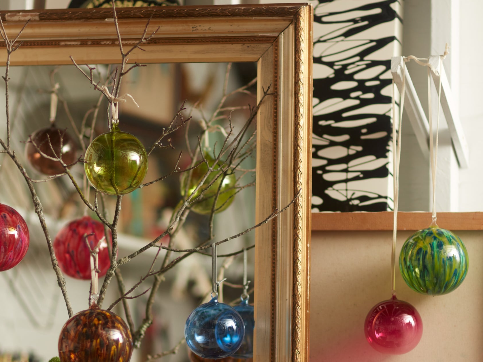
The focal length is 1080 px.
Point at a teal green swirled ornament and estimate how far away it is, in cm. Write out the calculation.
Location: (433, 261)
Edge pixels: (399, 259), (468, 262)
Apparent size = sqrt((468 - 399)**2 + (262 - 259)**2) = 69 px
True size ~ 10.1 cm
Distance from the camera = focal length * true size / apparent size = 1080 * 10.1 / 69 = 158.1 cm
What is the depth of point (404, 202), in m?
1.776
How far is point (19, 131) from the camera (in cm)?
177.3
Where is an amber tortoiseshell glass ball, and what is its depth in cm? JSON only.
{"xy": [95, 345], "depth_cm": 143.5}
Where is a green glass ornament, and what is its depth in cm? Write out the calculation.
Location: (116, 162)
Edge pixels: (115, 194), (117, 124)
Apparent size = sqrt((117 - 115)**2 + (194 - 124)**2) = 70 px
True size ~ 9.5 cm
Distance from the camera = focal length * true size / apparent size = 1080 * 9.5 / 70 = 146.6 cm
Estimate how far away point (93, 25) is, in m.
1.689
